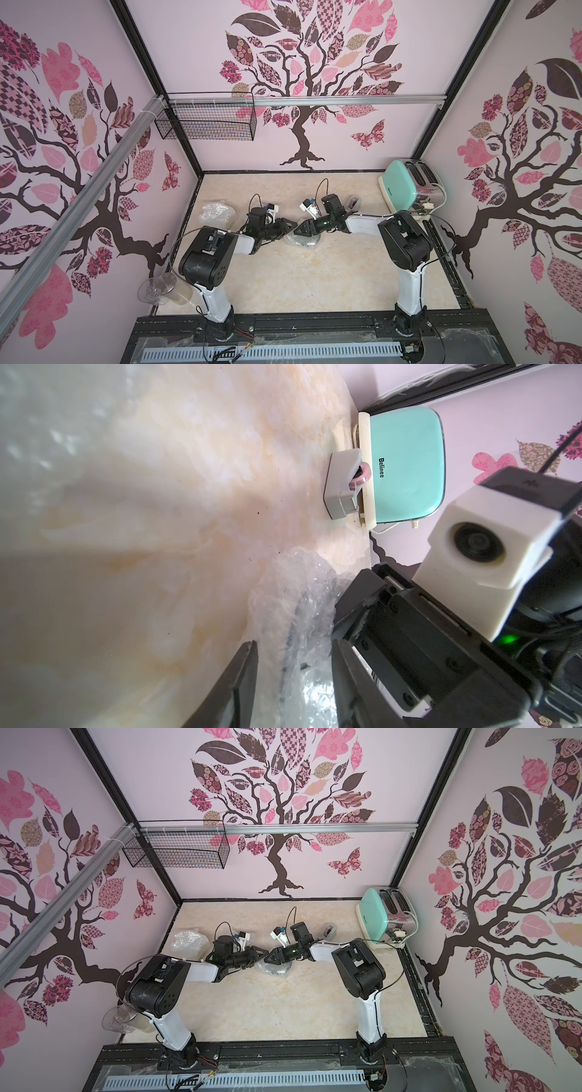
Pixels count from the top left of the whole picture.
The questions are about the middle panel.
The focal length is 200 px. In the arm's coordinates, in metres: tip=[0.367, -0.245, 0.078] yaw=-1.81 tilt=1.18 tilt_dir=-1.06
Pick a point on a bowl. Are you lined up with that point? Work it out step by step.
Bowl: pixel (291, 622)
Where the gripper would land if lowered straight down: (202, 639)
Gap right in the picture: about 0.013 m
Gap up in the picture: about 0.011 m
Picture right, in the arm's axes = (cos(yaw), sin(yaw)) = (cos(-1.81), sin(-1.81)) = (-0.237, -0.972)
Picture up, in the arm's axes = (-sin(yaw), cos(yaw)) = (0.972, -0.237)
Move = gap right * picture right + gap up * picture up = 0.013 * (-0.237, -0.972) + 0.011 * (0.972, -0.237) = (0.008, -0.015) m
New position = tip + move = (0.367, -0.245) + (0.008, -0.015) = (0.375, -0.260) m
Distance to move = sqrt(0.008^2 + (-0.015)^2) = 0.017 m
Lined up (within 0.02 m)? 0.017 < 0.02, so yes
